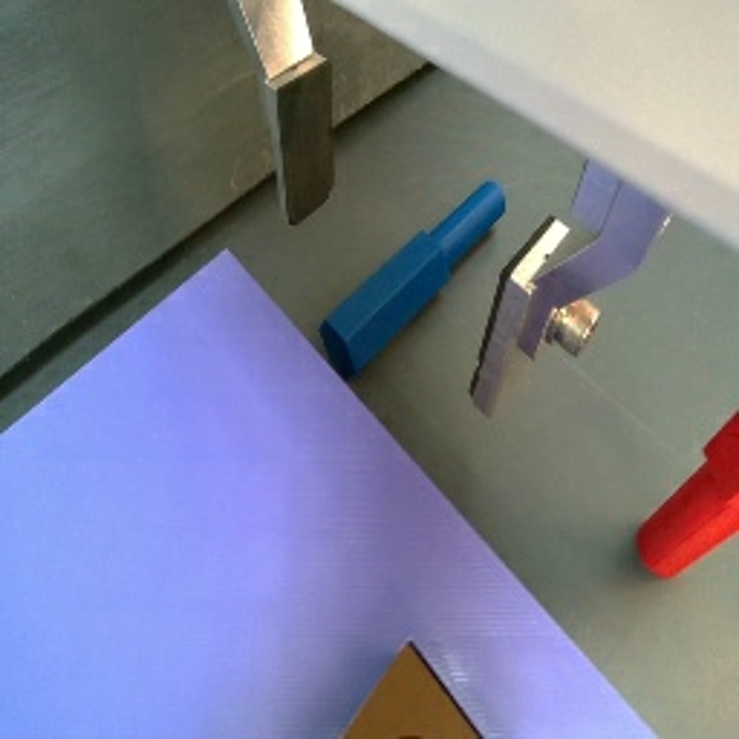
I need to know which of the violet slab at <206, 523> and point <249, 134> is farther from the camera.
Point <249, 134>.
I want to know how far the red peg at <688, 518> is from the camera.
Around 130 mm.
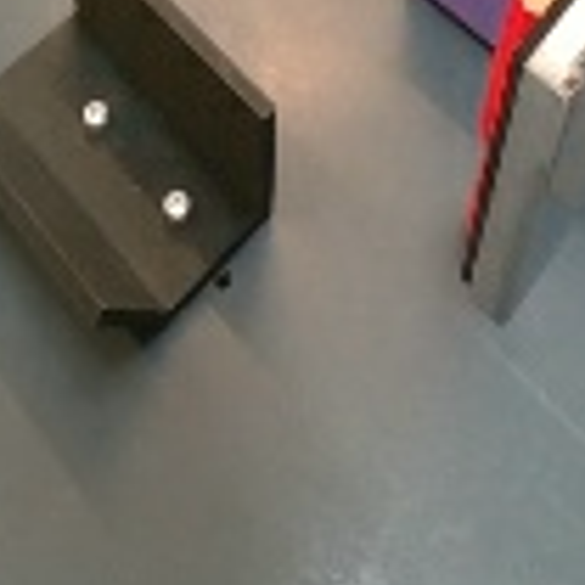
I need to know which of the dark fixture at <109, 165> and point <548, 126> is farther from the camera.
The dark fixture at <109, 165>.
I want to know how far point <497, 396> is from the camera.
Around 328 mm.
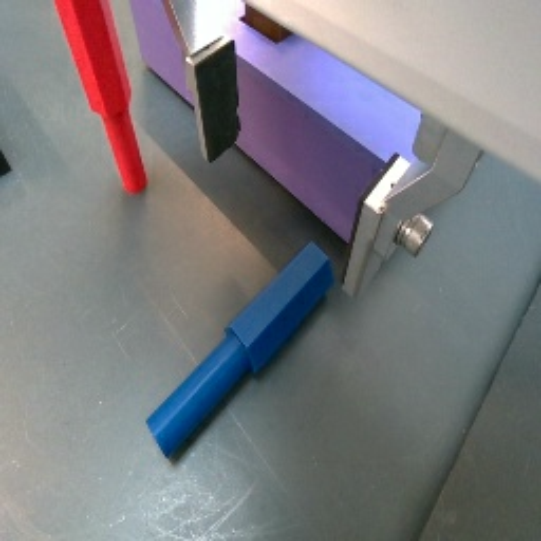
I need to know which of point <153, 49> and the red peg at <102, 96> is farther from the camera.
Point <153, 49>.
I want to know how far the violet slab at <318, 129> is from the camera.
Around 168 mm.
